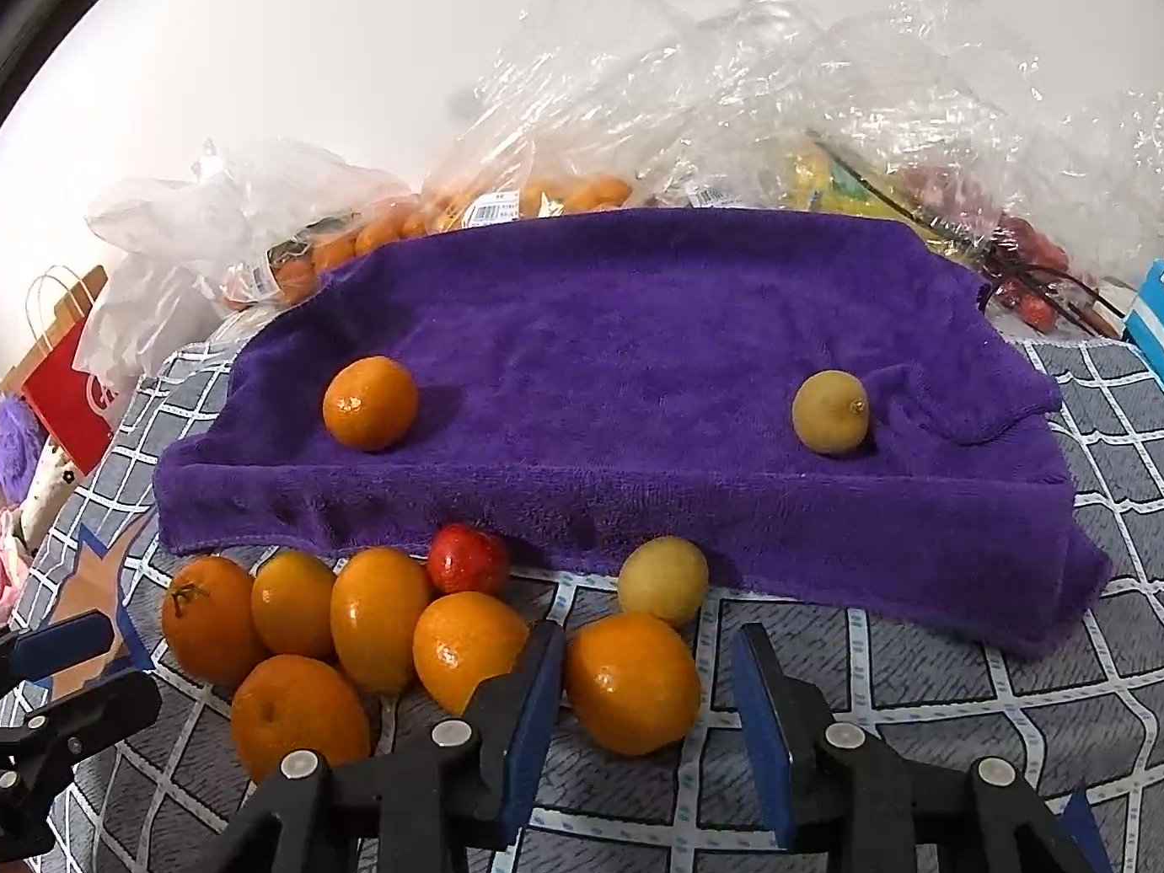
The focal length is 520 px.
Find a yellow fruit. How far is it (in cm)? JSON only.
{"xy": [662, 580], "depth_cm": 13.0}
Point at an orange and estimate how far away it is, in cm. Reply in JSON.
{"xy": [633, 687], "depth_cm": 10.4}
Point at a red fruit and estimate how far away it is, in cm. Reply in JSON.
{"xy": [469, 557], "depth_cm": 13.5}
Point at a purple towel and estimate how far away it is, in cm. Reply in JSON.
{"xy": [609, 371], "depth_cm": 21.3}
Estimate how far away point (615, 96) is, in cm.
28.0
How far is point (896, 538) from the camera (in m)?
0.125
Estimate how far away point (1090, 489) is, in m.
0.153
